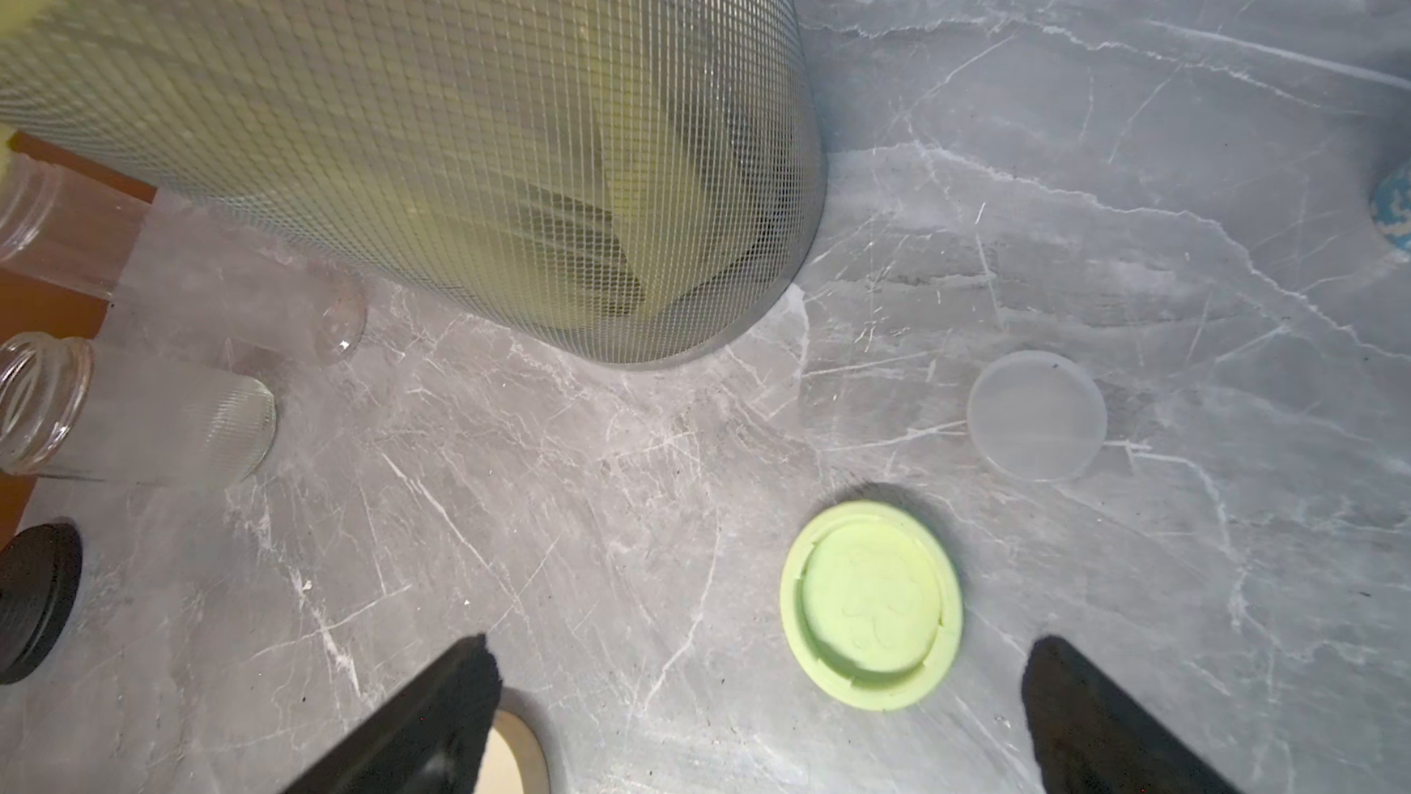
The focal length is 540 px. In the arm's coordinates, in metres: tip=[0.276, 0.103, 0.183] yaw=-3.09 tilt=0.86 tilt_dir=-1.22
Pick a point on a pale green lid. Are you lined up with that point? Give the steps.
Pale green lid: pixel (870, 609)
Where the gripper would land, going straight down: (885, 605)
Error right in the picture: about -0.006 m
Error up in the picture: about -0.002 m
Picture right, in the arm's axes = (cos(yaw), sin(yaw)) = (cos(-3.09), sin(-3.09)) = (-0.999, -0.052)
Picture up, in the arm's axes = (-sin(yaw), cos(yaw)) = (0.052, -0.999)
Move = error right * picture right + error up * picture up = -0.006 * (-0.999, -0.052) + (-0.002) * (0.052, -0.999) = (0.006, 0.002) m
Goal = tip + move = (0.276, 0.103) + (0.006, 0.002) = (0.282, 0.105) m
Length of the move = sqrt(0.006^2 + 0.002^2) = 0.006 m
Lined up (within 0.02 m)? 0.006 < 0.02, so yes
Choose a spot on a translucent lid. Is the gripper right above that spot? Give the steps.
Translucent lid: pixel (1036, 415)
Where the gripper would land, going straight down: (885, 605)
Error right in the picture: about 0.073 m
Error up in the picture: about 0.074 m
Picture right, in the arm's axes = (cos(yaw), sin(yaw)) = (cos(-3.09), sin(-3.09)) = (-0.999, -0.052)
Picture up, in the arm's axes = (-sin(yaw), cos(yaw)) = (0.052, -0.999)
Move = error right * picture right + error up * picture up = 0.073 * (-0.999, -0.052) + 0.074 * (0.052, -0.999) = (-0.069, -0.078) m
Goal = tip + move = (0.276, 0.103) + (-0.069, -0.078) = (0.207, 0.025) m
Length of the move = sqrt((-0.069)^2 + (-0.078)^2) = 0.104 m
Lined up (within 0.02 m)? 0.104 >= 0.02, so no
